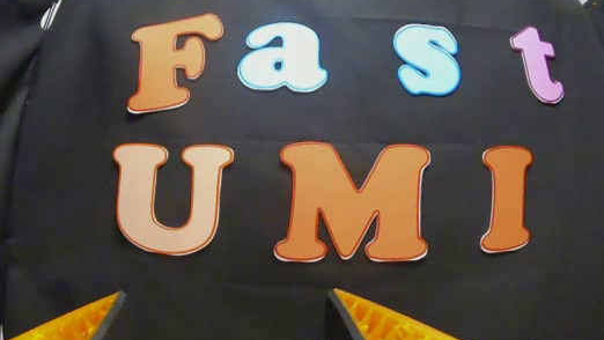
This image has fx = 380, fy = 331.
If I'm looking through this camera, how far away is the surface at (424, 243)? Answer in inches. 32.0 in
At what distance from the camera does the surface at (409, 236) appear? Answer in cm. 81.2 cm
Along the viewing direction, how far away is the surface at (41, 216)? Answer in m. 0.770 m
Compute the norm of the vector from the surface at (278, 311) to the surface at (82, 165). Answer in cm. 61.3 cm
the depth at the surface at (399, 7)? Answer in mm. 1028 mm
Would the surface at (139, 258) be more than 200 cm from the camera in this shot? no
